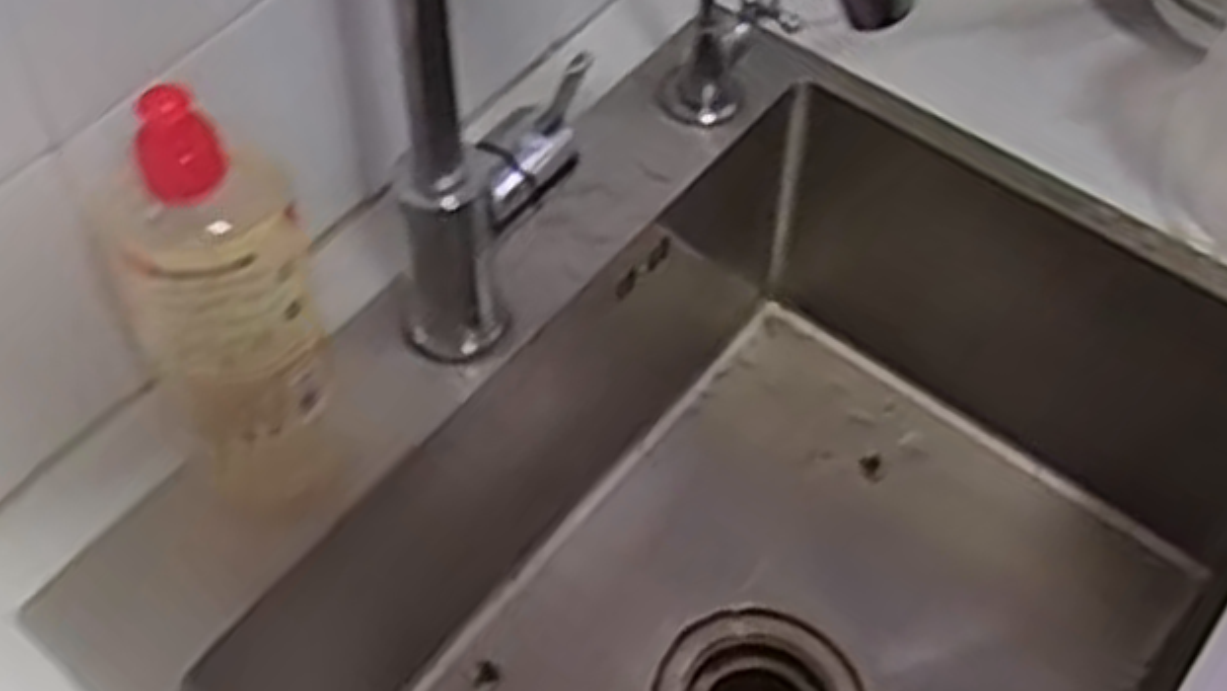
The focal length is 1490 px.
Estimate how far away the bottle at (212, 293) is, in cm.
59.3
